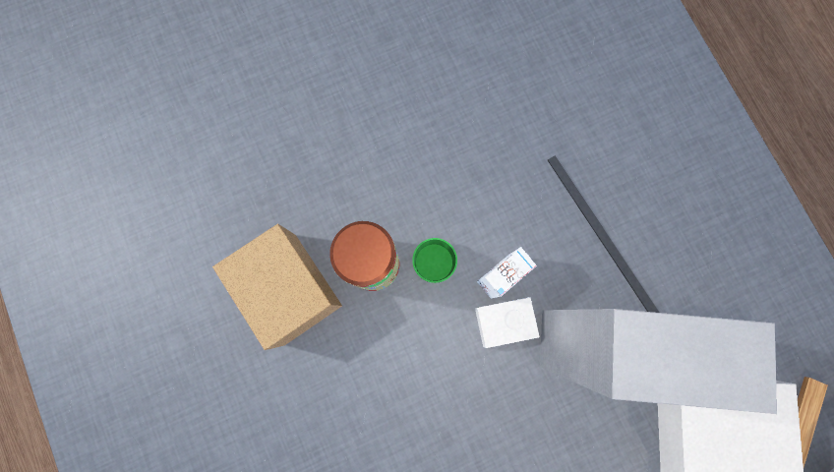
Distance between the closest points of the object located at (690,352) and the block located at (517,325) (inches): 0.3
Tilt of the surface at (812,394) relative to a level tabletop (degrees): 0
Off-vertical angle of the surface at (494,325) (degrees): 90
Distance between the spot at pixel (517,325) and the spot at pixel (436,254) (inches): 5.1
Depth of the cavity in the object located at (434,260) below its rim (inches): 1.0
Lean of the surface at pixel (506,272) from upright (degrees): 90
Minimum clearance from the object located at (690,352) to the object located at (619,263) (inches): 0.4
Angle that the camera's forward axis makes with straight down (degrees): 9
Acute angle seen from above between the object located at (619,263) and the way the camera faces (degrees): 30
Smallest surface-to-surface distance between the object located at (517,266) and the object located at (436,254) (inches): 1.2
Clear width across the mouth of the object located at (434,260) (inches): 2.0
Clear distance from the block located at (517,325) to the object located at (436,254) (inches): 1.9
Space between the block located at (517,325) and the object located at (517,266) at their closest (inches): 0.3
